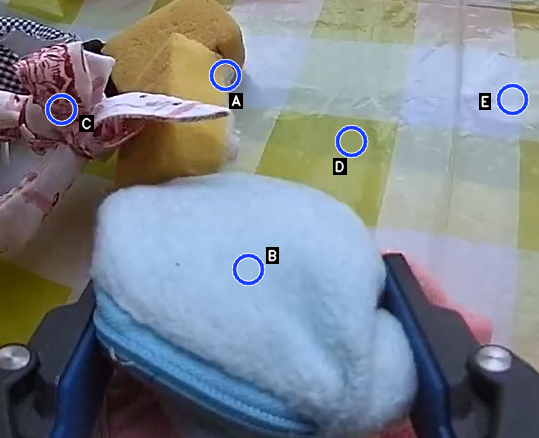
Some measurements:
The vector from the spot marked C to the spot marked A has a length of 0.080m.
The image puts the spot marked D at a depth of 0.213m.
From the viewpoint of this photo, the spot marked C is 0.173m away.
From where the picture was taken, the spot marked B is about 0.095m away.
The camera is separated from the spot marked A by 0.222m.
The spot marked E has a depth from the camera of 0.208m.
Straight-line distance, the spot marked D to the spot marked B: 0.132m.
